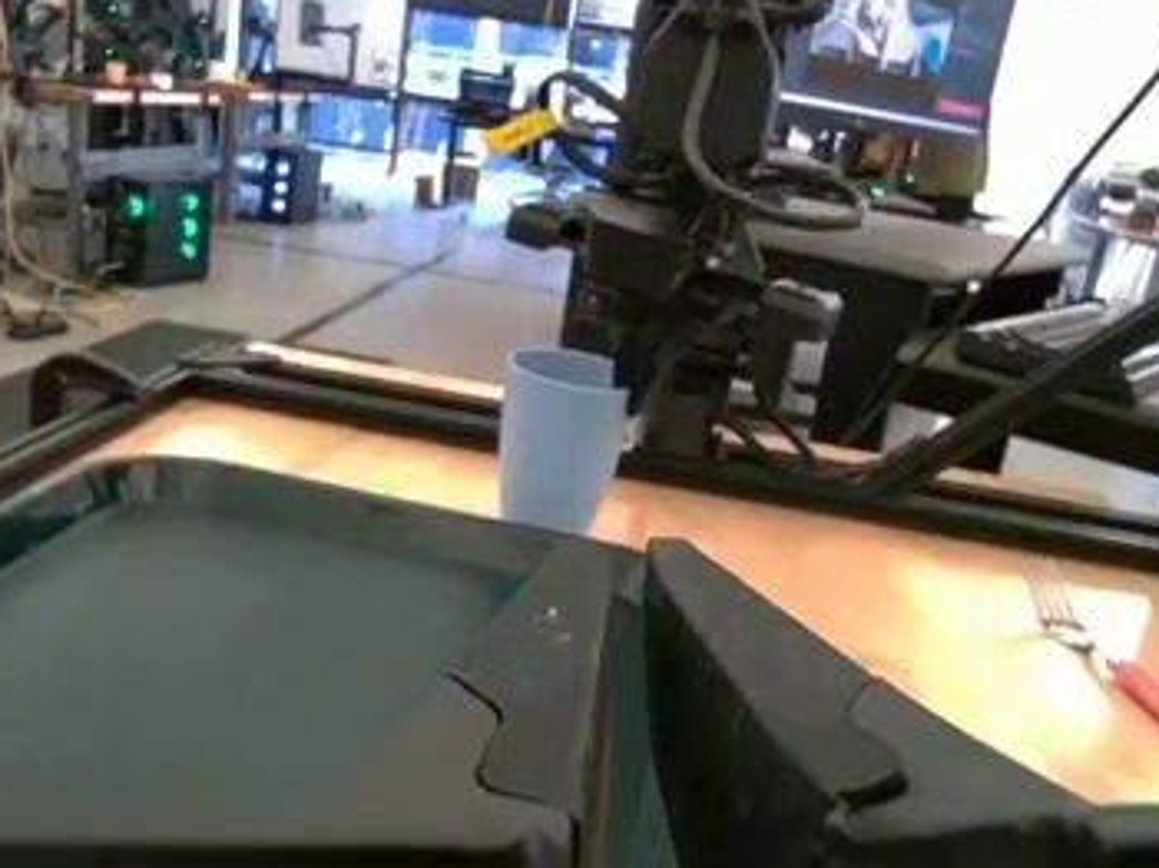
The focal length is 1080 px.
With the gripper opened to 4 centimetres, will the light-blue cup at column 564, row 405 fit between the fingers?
No
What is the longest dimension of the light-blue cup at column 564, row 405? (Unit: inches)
4.1 inches
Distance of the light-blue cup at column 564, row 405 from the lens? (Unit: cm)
58.8 centimetres
